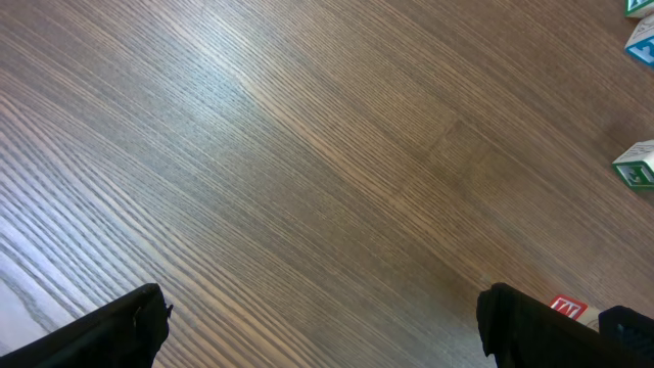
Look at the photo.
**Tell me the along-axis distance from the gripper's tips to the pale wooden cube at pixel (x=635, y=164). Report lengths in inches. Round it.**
7 in.

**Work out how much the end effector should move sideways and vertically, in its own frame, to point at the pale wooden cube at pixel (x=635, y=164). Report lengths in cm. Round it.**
You'd move 25 cm to the right and 3 cm down.

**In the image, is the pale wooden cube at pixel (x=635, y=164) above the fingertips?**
Yes.

